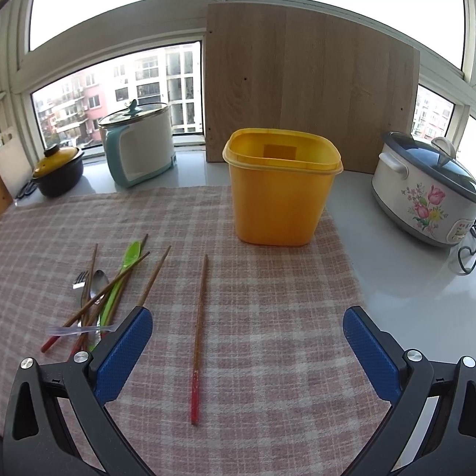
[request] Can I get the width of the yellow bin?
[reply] 12.1 cm
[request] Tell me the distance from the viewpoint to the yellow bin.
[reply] 25.2 cm
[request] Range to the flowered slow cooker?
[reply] 27.9 cm
